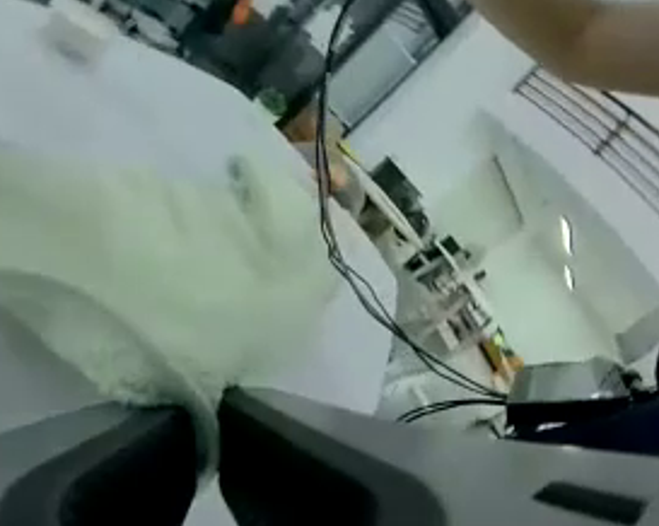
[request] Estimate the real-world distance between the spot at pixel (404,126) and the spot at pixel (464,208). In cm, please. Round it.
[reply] ~253 centimetres.
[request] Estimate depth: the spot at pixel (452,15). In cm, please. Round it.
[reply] ~409 centimetres.
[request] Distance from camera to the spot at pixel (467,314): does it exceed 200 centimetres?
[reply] Yep.
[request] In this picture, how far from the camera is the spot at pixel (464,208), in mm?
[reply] ~6640 millimetres.
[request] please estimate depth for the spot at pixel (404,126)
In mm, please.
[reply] ~4679 millimetres.
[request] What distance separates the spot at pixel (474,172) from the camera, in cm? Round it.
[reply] ~598 centimetres.
